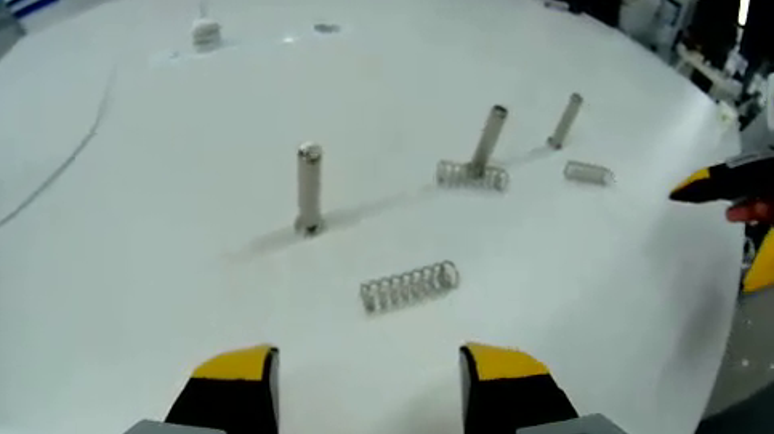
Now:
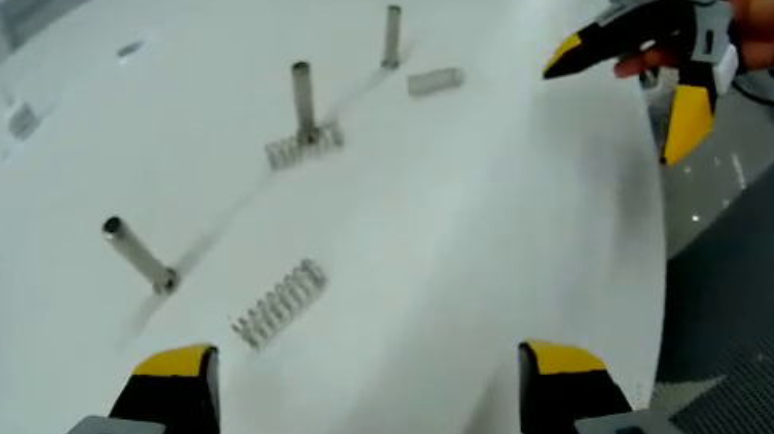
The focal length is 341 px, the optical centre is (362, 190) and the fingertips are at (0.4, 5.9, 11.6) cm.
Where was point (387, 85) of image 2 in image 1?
[548, 160]
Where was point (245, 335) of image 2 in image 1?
[367, 299]
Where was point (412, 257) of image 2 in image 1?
[527, 301]
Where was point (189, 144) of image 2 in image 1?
[371, 131]
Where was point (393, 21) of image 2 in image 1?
[572, 107]
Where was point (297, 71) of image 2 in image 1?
[495, 112]
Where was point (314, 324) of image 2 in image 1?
[430, 316]
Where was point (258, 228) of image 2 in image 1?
[413, 222]
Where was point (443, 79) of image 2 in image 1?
[595, 174]
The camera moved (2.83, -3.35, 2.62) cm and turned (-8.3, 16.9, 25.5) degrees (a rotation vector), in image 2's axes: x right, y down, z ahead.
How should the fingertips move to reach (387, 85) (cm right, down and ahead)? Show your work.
Match in image 1: (548, 160)
Lens distortion: too large to triangulate
Estimated depth: about 27.4 cm
Right of the camera: about 2.0 cm
Down from the camera: about -8.7 cm
From the fingertips = (right, down, depth) - fingertips = (2.0, -8.7, 27.4) - (0.4, 5.9, 11.6) = (1.6, -14.6, 15.8) cm
If I closed now, would that point be between the fingertips? no
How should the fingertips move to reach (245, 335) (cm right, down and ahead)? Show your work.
Match in image 1: (367, 299)
Lens distortion: too large to triangulate
Estimated depth: about 14.6 cm
Right of the camera: about -5.6 cm
Down from the camera: about 7.0 cm
From the fingertips = (right, down, depth) - fingertips = (-5.6, 7.0, 14.6) - (0.4, 5.9, 11.6) = (-6.0, 1.1, 3.0) cm
If I closed now, would that point be between the fingertips? no
